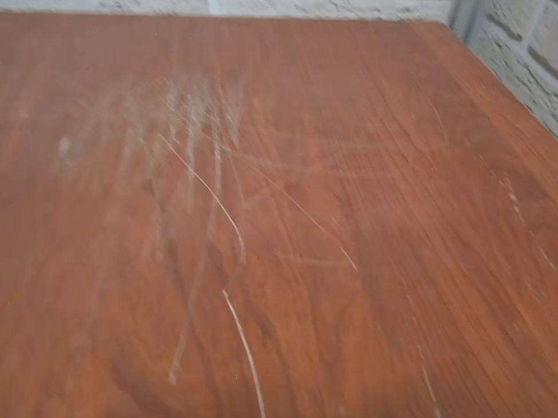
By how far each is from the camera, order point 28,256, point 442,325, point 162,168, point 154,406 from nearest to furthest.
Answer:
1. point 154,406
2. point 442,325
3. point 28,256
4. point 162,168

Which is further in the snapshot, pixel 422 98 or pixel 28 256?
pixel 422 98

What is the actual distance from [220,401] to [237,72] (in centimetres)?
23.6

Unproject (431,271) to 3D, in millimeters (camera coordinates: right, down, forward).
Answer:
(77, 30, 186)

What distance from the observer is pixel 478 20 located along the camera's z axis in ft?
1.39

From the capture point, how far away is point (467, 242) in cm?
19.9

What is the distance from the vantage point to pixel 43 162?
0.23 meters

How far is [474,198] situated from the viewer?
223 millimetres

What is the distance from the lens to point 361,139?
260 mm

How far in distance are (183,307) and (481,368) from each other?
0.13 metres

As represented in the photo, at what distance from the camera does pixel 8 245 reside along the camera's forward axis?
190mm

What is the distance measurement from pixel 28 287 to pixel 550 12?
0.43 m

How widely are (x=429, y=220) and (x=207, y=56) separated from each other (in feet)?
0.71

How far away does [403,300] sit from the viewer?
174 millimetres

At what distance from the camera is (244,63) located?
0.32 metres

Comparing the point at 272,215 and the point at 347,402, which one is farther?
the point at 272,215

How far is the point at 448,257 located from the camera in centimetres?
19.2

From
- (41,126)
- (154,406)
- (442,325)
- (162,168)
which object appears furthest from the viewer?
(41,126)

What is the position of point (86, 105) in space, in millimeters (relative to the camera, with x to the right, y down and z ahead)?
(-124, -61, 272)

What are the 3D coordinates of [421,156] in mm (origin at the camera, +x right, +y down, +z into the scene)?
(94, -31, 250)

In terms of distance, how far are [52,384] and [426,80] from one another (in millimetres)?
314

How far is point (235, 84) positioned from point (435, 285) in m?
0.20

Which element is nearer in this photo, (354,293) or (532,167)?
(354,293)
